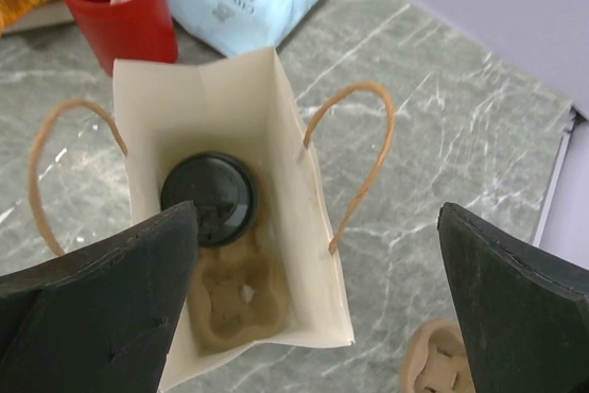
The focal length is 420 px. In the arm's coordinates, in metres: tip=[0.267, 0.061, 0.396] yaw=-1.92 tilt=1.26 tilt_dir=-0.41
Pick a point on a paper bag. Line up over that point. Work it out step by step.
Paper bag: at (232, 107)
Going straight down, the gripper lands at: (271, 289)
Error right in the image ≈ -0.049 m
Error up in the image ≈ 0.133 m
Image right, in the arm's axes = (cos(yaw), sin(yaw)) = (cos(-1.92), sin(-1.92)) = (-0.342, -0.940)
Image up, in the arm's axes = (-sin(yaw), cos(yaw)) = (0.940, -0.342)
Move = error right × image right + error up × image up = -0.049 × (-0.342, -0.940) + 0.133 × (0.940, -0.342) = (0.142, 0.001) m
Target = tip + move = (0.267, 0.061) + (0.142, 0.001) = (0.409, 0.062) m
Length of the move = √(0.142² + 0.001²) = 0.142 m
Lined up before moving (within 0.02 m)? 0.142 ≥ 0.02, so no
